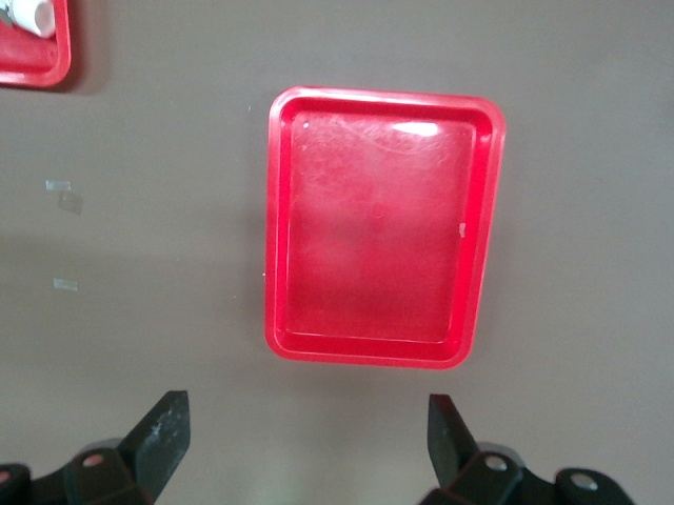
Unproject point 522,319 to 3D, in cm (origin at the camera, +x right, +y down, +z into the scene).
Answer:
(24.2, 8.6, 53.6)

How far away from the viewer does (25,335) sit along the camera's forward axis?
560 mm

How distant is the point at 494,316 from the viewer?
53.6cm

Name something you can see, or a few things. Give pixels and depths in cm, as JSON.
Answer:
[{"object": "tray", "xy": [380, 231], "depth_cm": 51.0}]

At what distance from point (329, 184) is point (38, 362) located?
1.580 feet

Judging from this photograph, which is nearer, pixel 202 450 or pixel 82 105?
pixel 82 105

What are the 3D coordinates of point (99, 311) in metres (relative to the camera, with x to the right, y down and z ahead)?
(-0.326, 0.078, 0.549)

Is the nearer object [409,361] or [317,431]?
[409,361]

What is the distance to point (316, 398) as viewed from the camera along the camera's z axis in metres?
0.573

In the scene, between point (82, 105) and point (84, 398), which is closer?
point (82, 105)

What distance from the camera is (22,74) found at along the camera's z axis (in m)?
0.455

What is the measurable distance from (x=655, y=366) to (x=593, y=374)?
0.082m

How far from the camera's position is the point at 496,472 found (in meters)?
0.100

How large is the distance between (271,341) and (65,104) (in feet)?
1.244

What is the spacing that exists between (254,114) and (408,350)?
35.3 centimetres

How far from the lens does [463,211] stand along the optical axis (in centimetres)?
50.2

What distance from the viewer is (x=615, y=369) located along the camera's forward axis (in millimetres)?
551

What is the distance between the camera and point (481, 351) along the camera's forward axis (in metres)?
0.549
